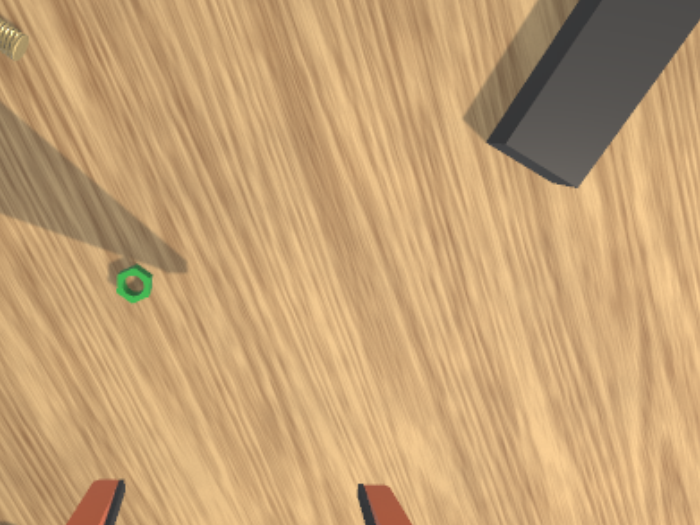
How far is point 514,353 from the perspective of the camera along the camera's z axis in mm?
252

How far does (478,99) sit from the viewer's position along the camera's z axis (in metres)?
0.225

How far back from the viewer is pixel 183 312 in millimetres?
222

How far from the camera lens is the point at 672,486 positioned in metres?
0.282

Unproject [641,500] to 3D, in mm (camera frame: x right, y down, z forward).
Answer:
(128, 109, 282)

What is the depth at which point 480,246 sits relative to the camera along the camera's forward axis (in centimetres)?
23.8

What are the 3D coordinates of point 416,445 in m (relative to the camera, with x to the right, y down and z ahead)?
(0.027, 0.081, 0.255)

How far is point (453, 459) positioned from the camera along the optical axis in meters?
0.260

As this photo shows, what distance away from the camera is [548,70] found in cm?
21.4

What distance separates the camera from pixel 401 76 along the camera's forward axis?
0.217 m

